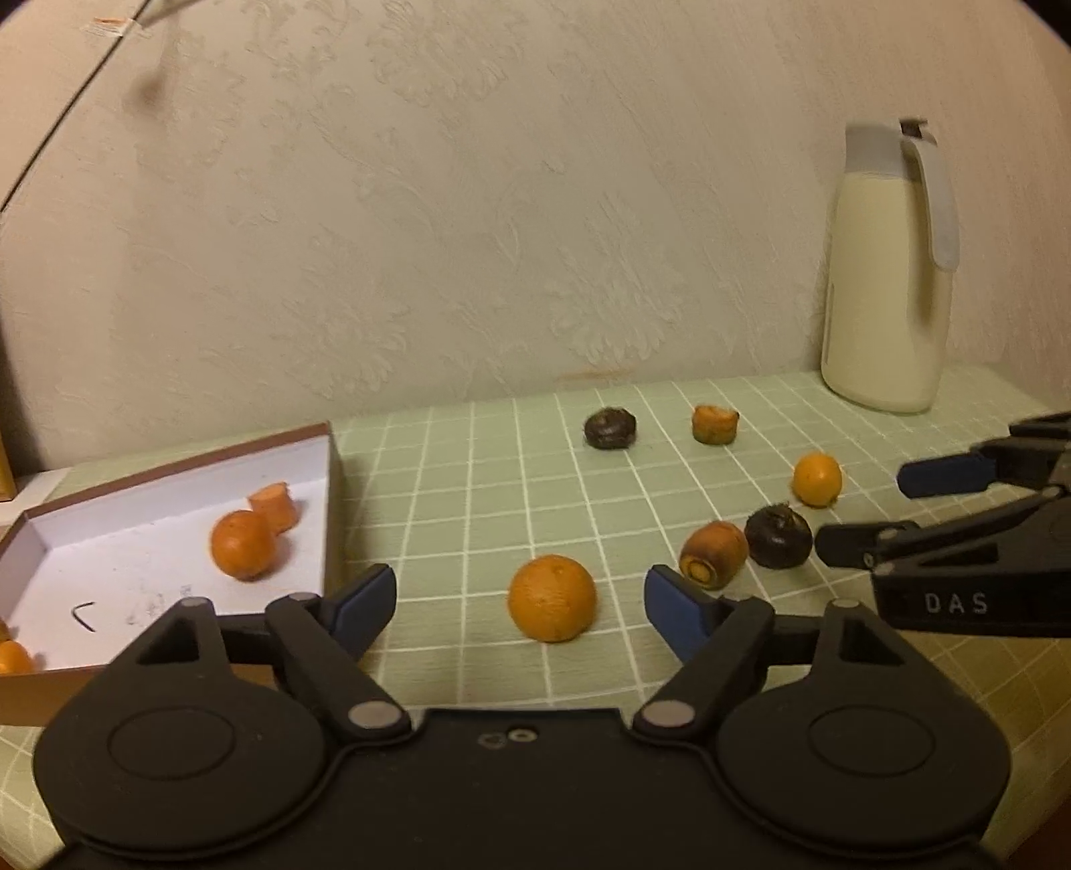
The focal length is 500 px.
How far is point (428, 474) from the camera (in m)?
0.361
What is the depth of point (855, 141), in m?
0.310
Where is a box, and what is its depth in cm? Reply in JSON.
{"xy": [113, 554], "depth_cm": 28.8}
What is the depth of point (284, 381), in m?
0.463
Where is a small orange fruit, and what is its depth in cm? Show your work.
Position in the image: (552, 599)
Edges: (507, 598), (596, 598)
Size in pixels = 596 − 507 = 89 px
Physical size ≈ 3.9 cm
Depth = focal length × physical size ÷ size in pixels = 500 × 3.9 ÷ 89 = 21.9 cm
